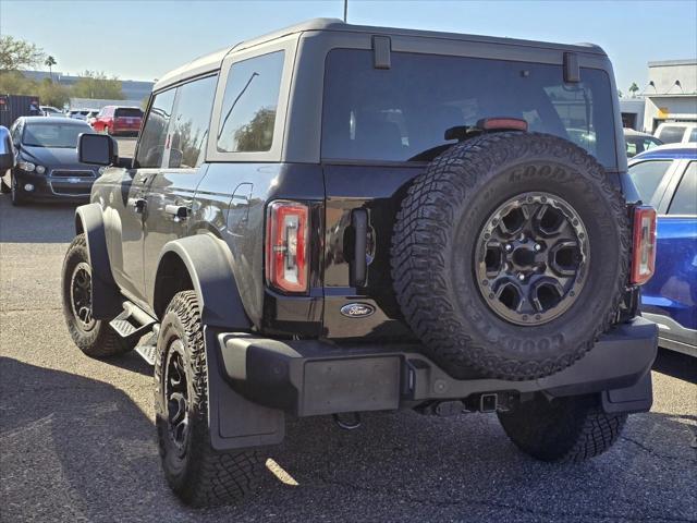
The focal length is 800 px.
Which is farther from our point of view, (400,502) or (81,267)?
(81,267)

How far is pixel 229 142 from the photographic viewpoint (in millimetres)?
3695

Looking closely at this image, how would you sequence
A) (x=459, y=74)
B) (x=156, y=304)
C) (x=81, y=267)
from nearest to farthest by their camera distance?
(x=459, y=74) → (x=156, y=304) → (x=81, y=267)

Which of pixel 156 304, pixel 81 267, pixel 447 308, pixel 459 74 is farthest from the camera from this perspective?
pixel 81 267

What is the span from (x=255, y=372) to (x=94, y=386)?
2515 mm

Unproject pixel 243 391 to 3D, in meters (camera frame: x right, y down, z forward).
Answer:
(-0.41, 0.51, 3.12)

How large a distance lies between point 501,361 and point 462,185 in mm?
652

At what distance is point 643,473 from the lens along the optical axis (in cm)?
403

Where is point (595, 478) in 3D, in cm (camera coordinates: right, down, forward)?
(122, 107, 394)

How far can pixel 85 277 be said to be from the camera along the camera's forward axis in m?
5.75

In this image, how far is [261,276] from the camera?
10.00 ft

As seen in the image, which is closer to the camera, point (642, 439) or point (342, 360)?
point (342, 360)

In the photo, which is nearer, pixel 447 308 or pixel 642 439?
pixel 447 308

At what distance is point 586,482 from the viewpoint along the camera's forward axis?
391 centimetres

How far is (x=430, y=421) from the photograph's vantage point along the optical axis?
4.67 metres

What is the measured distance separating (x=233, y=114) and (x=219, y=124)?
0.47 ft

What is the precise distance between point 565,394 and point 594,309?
0.49m

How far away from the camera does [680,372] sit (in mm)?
5930

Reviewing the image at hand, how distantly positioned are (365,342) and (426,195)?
646 millimetres

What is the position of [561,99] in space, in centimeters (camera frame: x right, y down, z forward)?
(97, -74, 364)

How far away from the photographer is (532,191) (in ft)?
9.73

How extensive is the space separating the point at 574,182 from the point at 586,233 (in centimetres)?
21

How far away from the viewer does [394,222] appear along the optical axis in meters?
3.08
